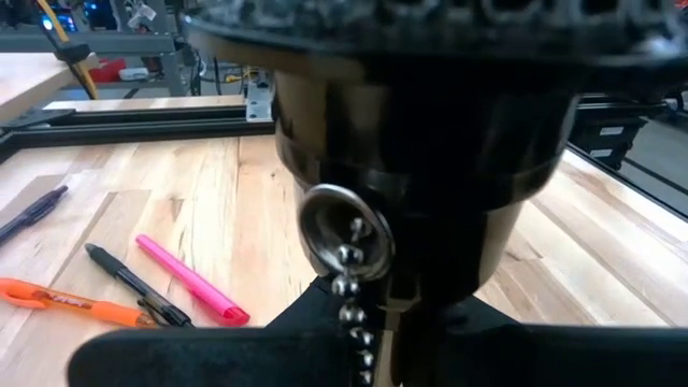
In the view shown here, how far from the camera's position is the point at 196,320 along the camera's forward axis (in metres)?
0.236

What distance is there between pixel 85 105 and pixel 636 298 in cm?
70.8

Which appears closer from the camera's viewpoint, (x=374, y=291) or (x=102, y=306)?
(x=374, y=291)

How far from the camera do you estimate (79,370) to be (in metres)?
0.035

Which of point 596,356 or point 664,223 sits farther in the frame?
point 664,223

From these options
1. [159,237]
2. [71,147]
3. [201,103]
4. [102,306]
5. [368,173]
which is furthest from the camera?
[201,103]

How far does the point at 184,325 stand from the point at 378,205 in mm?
216

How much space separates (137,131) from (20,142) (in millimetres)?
136

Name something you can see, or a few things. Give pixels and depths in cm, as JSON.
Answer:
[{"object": "black socket", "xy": [419, 141], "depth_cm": 5.3}]

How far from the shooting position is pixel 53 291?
242 mm

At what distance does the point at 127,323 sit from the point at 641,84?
278 mm

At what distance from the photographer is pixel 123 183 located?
0.370 metres

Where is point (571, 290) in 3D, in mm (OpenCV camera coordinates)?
(173, 73, 267)

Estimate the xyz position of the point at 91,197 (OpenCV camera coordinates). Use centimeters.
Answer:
(-25.7, 0.1, 34.6)

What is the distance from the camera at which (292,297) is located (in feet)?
0.835

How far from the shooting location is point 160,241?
0.979ft

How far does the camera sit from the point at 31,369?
0.205 metres

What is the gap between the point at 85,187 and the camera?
0.360 m
